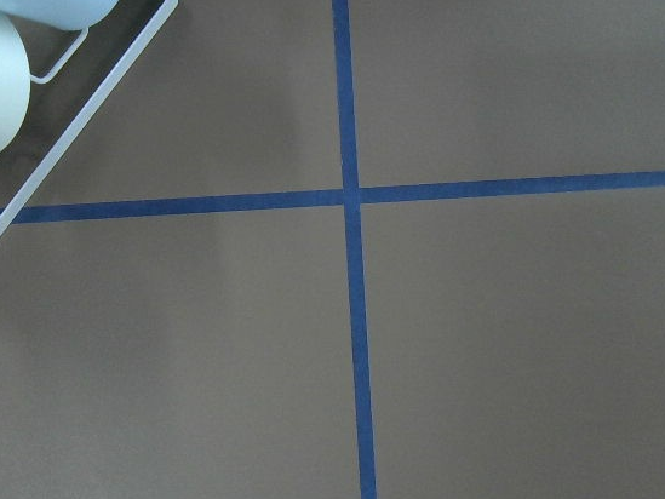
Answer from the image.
Query: If I drew a straight line from the spot at column 184, row 465 to the cup rack @ column 97, row 102, how long would it be?
A: 82.5 centimeters
B: 22.7 centimeters
C: 43.2 centimeters
Result: B
Query: How far does the cup rack @ column 97, row 102 lie from the point of view of this shot?
A: 21.7 centimeters
B: 33.4 centimeters
Result: B
Query: How far back from the lens is the spot at column 475, row 240?
A: 3.7 centimeters
B: 16.6 centimeters
C: 34.9 centimeters
D: 7.8 centimeters
Result: C
Query: Guess how far the spot at column 539, row 313 is from the lens.
A: 58.1 centimeters
B: 35.2 centimeters
C: 96.0 centimeters
Result: B
Query: What is the depth value of the spot at column 468, row 389?
A: 35.1 centimeters
B: 18.5 centimeters
C: 66.7 centimeters
Result: A
